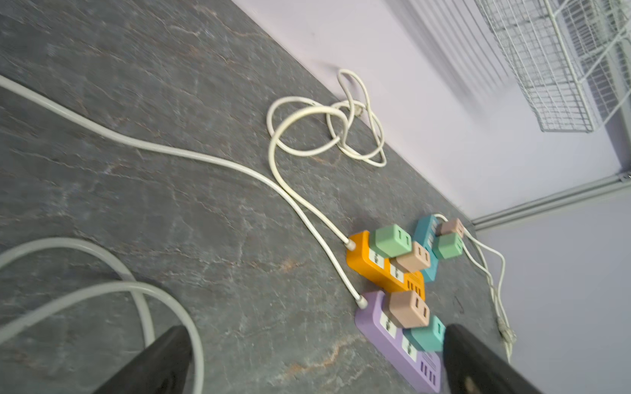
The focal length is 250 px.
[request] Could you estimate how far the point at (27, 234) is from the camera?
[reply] About 17.5 centimetres
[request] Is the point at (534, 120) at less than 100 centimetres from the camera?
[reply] Yes
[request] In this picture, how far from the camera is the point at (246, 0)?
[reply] About 44.5 centimetres
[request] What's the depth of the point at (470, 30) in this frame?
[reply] About 46.1 centimetres
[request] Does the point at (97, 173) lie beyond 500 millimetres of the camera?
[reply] No
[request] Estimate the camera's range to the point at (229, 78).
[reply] About 35.5 centimetres
